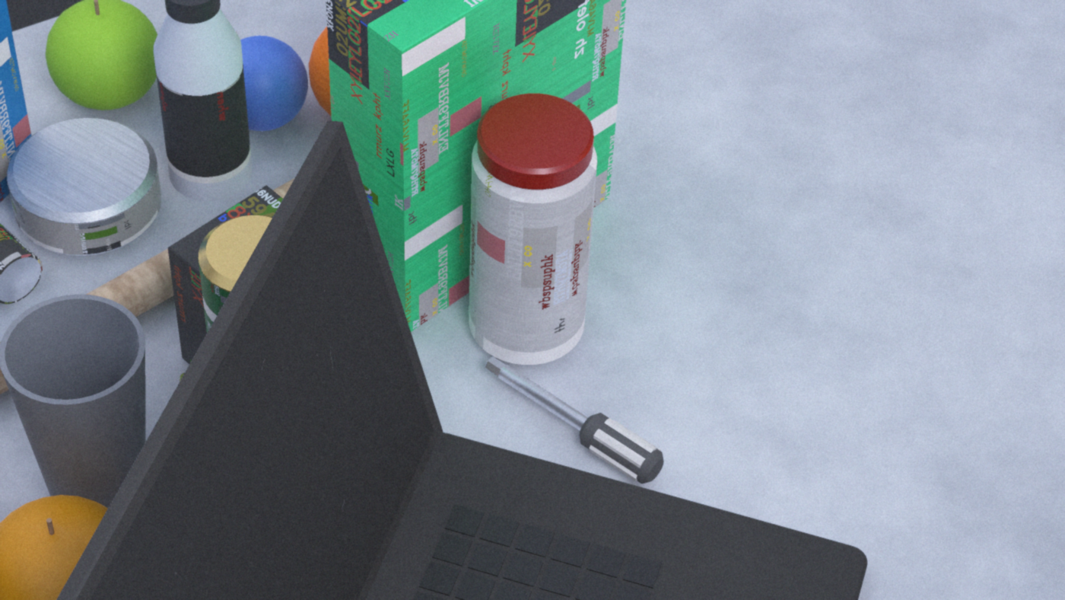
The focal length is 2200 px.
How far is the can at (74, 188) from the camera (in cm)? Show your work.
Actual span ≈ 8.3 cm
Edges: (12, 201), (158, 172)
Apparent span = √((158 − 12)² + (201 − 172)²) = 149 px
Depth = focal length × actual span ÷ apparent span = 2200 × 8.3 ÷ 149 = 122.6 cm
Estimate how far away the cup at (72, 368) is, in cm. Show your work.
Actual span ≈ 10.2 cm
Edges: (72, 295), (72, 495)
Apparent span = 495 − 295 = 200 px
Depth = focal length × actual span ÷ apparent span = 2200 × 10.2 ÷ 200 = 112.2 cm
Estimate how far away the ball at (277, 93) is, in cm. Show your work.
Actual span ≈ 5.3 cm
Edges: (272, 37), (280, 126)
Apparent span = √((280 − 272)² + (126 − 37)²) = 89 px
Depth = focal length × actual span ÷ apparent span = 2200 × 5.3 ÷ 89 = 131.0 cm
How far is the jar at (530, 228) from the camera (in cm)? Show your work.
Actual span ≈ 6.3 cm
Edges: (471, 227), (591, 230)
Apparent span = √((591 − 471)² + (230 − 227)²) = 120 px
Depth = focal length × actual span ÷ apparent span = 2200 × 6.3 ÷ 120 = 115.5 cm
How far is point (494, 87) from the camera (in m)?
1.146
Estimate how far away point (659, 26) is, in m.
1.408
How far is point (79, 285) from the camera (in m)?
1.244
